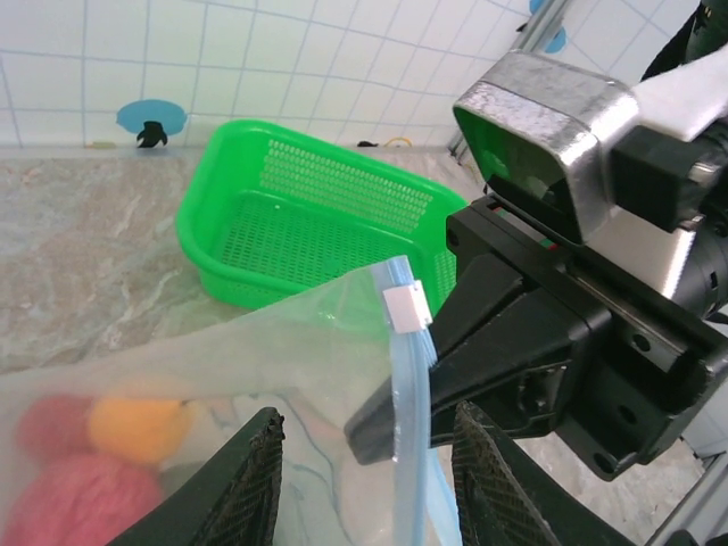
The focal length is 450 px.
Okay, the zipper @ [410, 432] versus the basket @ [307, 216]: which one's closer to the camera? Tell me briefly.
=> The zipper, it seems.
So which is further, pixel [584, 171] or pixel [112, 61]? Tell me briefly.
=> I'd go with pixel [112, 61].
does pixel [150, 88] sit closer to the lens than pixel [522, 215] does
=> No.
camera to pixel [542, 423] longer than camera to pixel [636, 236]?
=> Yes.
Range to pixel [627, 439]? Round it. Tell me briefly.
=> Roughly 0.15 meters from the viewpoint.
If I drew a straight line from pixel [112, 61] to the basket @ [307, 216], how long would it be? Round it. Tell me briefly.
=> I'd say 0.30 meters.
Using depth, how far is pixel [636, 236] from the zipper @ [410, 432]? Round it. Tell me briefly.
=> About 0.09 meters.
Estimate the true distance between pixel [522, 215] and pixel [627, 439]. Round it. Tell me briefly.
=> Close to 0.09 meters.
